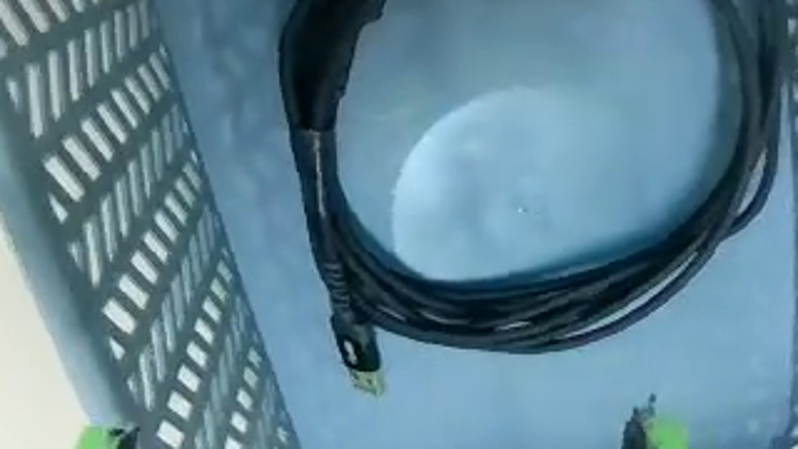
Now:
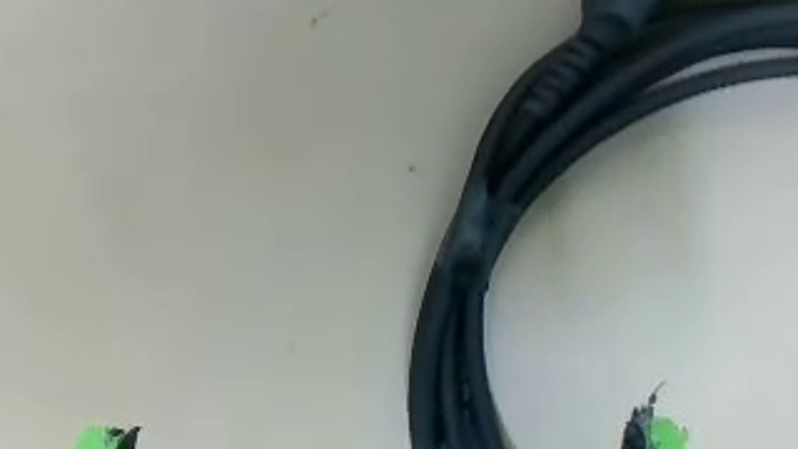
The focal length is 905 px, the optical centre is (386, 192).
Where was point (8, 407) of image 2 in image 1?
out of view
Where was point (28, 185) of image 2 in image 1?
out of view
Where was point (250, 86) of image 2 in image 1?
out of view
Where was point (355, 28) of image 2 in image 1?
out of view
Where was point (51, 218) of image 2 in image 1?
out of view
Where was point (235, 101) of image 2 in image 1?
out of view
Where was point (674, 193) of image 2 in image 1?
out of view
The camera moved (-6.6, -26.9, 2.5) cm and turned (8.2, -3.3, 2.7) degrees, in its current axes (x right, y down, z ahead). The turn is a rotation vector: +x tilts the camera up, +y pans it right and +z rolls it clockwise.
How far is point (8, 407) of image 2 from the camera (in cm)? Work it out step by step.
Match in image 1: out of view, so can't triangulate
Depth: about 21.0 cm
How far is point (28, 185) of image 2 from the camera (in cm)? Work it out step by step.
Match in image 1: out of view, so can't triangulate
Depth: about 19.6 cm
